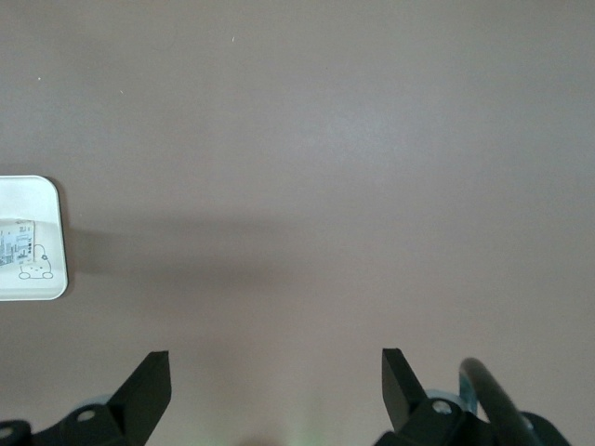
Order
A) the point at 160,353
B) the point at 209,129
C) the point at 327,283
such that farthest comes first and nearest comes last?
the point at 327,283
the point at 209,129
the point at 160,353

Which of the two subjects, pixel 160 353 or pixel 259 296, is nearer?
pixel 160 353

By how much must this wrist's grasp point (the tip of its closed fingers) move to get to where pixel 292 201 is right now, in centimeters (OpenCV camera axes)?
(-0.2, -10.0, 46.1)

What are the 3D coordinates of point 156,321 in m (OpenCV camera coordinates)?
(-0.262, 0.179, 0.656)

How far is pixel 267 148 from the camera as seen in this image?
0.61 meters

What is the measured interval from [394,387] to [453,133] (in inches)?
22.56

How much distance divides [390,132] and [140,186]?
438mm

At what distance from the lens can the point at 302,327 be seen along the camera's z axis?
66.1cm

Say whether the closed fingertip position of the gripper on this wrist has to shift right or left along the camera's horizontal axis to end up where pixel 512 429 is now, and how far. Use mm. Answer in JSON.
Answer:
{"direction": "right", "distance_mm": 66}

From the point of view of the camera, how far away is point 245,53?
0.59 m

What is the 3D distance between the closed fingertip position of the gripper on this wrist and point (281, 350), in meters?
0.53

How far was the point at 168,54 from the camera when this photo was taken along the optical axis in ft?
1.92

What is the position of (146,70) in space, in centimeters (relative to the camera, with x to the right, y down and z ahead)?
(-25.3, -25.5, 58.9)

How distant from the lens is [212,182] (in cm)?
61.9

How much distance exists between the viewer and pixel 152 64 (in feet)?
1.93

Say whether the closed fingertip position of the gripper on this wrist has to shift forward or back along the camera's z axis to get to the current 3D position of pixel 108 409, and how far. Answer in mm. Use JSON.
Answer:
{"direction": "back", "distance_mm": 59}

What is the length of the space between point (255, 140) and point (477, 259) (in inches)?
17.57

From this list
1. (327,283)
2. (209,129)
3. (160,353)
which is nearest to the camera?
(160,353)

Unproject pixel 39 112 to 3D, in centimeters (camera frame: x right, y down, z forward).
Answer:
(-43.7, -18.7, 59.8)

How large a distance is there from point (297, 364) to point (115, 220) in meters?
0.42

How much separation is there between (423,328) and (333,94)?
1.474 ft

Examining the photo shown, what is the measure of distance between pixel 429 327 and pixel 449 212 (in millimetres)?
216

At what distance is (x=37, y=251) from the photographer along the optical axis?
0.63 m

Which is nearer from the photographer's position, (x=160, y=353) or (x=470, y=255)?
(x=160, y=353)

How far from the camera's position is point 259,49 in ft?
1.92

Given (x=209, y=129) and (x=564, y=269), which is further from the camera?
(x=564, y=269)

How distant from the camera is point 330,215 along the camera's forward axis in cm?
62.9
